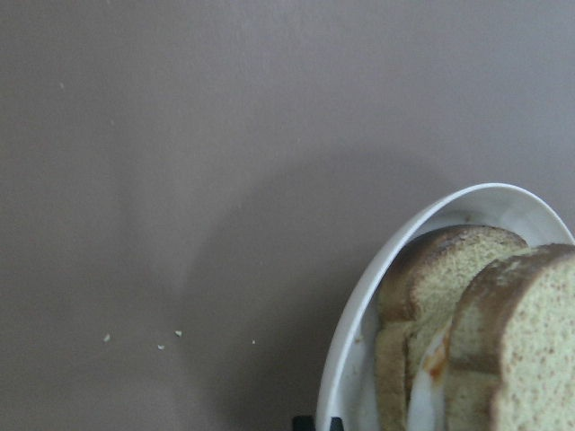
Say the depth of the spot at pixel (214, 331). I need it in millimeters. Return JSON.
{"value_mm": 175}
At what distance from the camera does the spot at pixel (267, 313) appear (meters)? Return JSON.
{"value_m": 0.186}
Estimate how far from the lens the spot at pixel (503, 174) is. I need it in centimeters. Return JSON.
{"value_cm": 25.3}
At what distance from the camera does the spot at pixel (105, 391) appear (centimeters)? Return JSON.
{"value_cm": 15.8}
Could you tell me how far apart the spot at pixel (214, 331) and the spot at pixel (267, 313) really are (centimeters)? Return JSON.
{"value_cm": 2.5}
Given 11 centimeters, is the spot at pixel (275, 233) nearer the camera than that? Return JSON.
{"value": false}
